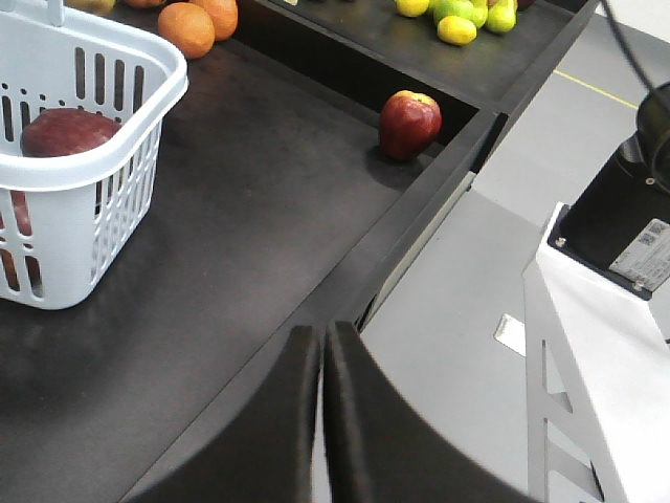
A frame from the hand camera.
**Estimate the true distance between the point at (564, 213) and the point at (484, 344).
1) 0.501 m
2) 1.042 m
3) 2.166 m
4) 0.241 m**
2

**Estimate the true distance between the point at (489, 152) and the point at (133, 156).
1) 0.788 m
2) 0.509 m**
2

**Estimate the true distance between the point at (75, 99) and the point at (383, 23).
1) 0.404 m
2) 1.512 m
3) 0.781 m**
3

